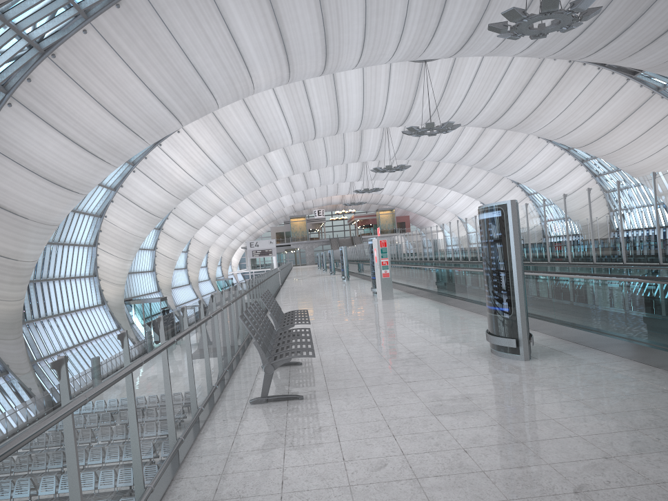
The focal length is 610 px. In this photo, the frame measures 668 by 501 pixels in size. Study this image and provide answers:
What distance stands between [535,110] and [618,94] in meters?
5.88

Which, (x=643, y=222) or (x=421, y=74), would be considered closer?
(x=643, y=222)

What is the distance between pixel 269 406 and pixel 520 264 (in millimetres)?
3320

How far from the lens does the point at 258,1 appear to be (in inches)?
1003

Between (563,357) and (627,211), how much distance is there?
11.6ft

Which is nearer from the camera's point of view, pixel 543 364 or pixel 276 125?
pixel 543 364

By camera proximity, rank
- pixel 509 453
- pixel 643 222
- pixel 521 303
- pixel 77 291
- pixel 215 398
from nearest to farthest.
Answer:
1. pixel 509 453
2. pixel 215 398
3. pixel 521 303
4. pixel 643 222
5. pixel 77 291

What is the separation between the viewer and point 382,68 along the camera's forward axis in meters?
42.5

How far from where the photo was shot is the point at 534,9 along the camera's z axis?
95.2ft

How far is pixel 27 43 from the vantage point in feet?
73.5

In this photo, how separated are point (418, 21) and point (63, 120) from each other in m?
16.7

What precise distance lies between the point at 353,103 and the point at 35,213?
2446cm

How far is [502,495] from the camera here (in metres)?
3.39

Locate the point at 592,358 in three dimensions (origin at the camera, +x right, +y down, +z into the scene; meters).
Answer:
(2.92, 1.22, 6.90)

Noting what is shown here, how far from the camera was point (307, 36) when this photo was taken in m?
28.2

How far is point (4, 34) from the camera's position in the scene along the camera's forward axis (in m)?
21.4

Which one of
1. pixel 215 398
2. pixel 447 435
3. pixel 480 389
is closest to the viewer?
pixel 447 435

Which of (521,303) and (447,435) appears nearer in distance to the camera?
(447,435)

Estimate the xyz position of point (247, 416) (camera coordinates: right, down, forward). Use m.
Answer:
(-0.80, 1.53, 5.63)

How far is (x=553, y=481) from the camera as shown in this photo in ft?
11.6

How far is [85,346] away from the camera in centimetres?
3967

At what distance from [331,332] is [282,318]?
4.30ft

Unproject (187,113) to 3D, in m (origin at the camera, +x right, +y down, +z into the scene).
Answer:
(-7.37, -6.91, 30.86)
